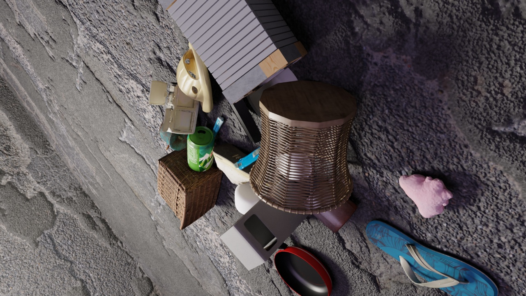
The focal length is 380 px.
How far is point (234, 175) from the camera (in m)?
1.053
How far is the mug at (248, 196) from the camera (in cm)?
114.2
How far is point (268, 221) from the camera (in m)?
0.954
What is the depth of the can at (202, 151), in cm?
118.2
